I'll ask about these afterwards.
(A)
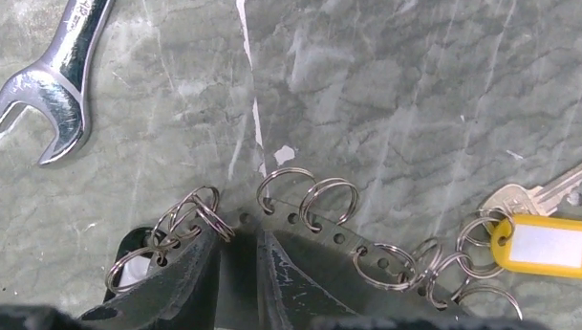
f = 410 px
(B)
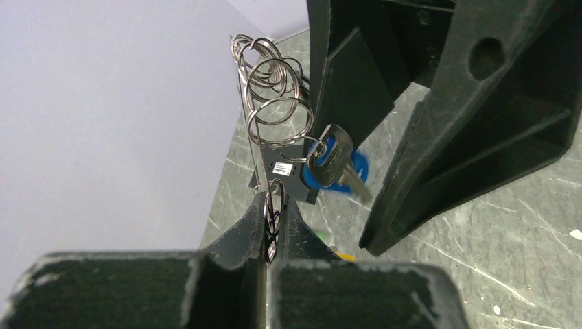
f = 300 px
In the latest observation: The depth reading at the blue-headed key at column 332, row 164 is 14.1 cm.
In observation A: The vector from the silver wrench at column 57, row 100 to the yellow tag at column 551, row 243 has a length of 19.3 cm.
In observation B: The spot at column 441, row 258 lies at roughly 35.4 cm from the camera.
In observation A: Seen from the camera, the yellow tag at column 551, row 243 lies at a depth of 16.1 cm.
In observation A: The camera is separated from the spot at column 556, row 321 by 16.8 cm.
